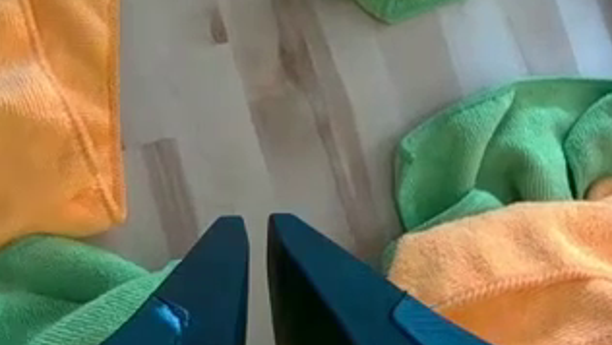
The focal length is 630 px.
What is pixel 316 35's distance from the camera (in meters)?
0.36

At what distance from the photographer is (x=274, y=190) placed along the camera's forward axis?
13.55 inches

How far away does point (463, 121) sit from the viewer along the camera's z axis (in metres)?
0.37

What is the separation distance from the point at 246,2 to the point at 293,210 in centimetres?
11.9

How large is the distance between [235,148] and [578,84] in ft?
0.72

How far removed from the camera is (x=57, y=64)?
0.984 feet

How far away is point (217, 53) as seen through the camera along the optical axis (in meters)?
0.34

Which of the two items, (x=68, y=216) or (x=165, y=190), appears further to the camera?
(x=165, y=190)

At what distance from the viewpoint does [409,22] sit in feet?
1.26

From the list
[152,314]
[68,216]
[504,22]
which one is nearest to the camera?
[152,314]

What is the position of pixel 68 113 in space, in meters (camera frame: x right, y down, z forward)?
(-0.109, -0.027, 0.276)

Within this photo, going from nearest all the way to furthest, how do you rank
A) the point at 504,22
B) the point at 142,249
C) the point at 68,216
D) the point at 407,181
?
the point at 68,216 < the point at 142,249 < the point at 407,181 < the point at 504,22

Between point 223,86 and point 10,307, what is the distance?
156 mm

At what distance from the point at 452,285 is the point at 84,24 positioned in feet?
0.73

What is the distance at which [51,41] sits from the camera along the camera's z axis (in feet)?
0.99

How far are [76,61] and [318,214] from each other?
153 millimetres

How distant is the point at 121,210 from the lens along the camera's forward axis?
12.04 inches

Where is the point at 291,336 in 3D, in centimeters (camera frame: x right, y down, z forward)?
(-0.2, 2.3, 9.1)

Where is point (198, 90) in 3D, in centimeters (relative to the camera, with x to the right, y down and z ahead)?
(-5.9, -4.5, 33.5)

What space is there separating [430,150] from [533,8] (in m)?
0.13

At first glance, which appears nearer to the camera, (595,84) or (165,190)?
(165,190)

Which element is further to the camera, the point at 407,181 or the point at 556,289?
the point at 407,181

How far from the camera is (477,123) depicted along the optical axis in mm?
368
